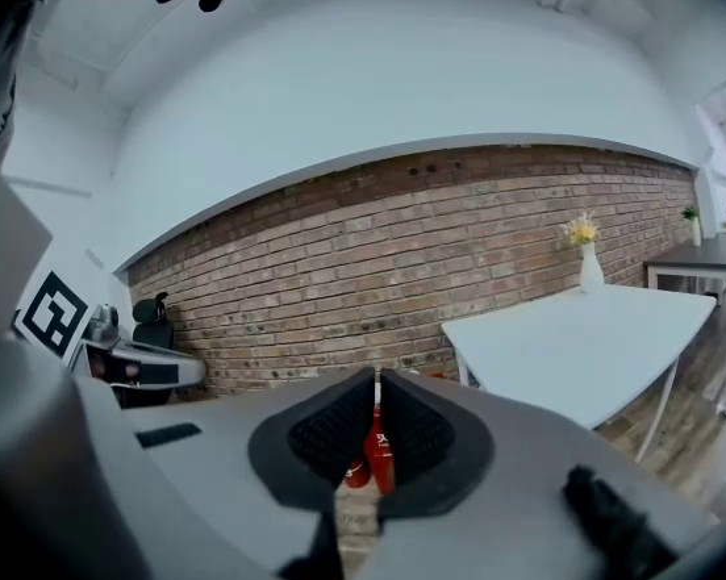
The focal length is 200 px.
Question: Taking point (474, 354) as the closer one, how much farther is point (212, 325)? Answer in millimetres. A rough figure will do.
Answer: ~511 millimeters

